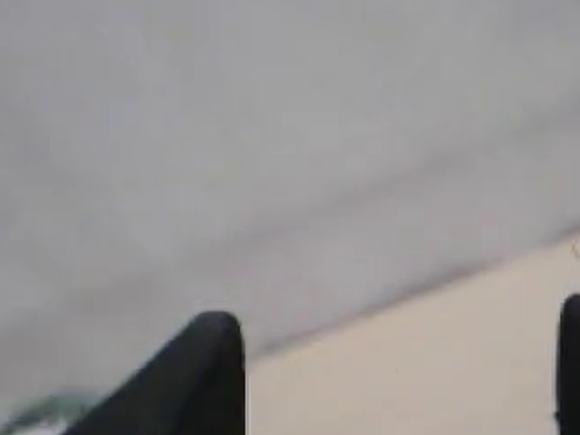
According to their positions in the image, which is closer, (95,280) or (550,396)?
(550,396)

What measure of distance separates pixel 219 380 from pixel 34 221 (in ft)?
2.103

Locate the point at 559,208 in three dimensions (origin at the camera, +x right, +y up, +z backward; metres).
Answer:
(0.232, 0.007, -0.747)

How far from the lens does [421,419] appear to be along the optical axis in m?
0.634

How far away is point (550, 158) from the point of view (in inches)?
28.46

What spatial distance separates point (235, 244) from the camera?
2.433 ft

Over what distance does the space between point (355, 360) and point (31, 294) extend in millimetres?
270

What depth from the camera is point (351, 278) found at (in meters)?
0.766

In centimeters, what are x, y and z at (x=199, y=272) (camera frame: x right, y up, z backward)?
(-7.5, -4.6, -75.2)

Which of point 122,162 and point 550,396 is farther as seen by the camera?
point 122,162

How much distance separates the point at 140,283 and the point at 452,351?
263mm

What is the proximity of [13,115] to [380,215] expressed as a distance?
297 mm

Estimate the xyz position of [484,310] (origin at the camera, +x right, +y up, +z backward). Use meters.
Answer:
(0.159, -0.077, -0.721)

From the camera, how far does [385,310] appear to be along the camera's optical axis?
2.541 feet

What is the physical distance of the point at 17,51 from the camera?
653 millimetres

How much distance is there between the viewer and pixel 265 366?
0.773 m

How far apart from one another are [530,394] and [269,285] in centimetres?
24.8

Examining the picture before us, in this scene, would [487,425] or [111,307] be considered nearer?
[487,425]

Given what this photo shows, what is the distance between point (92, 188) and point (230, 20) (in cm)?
17.4

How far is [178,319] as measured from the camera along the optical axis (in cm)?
77.4

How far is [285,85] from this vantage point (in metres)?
0.677
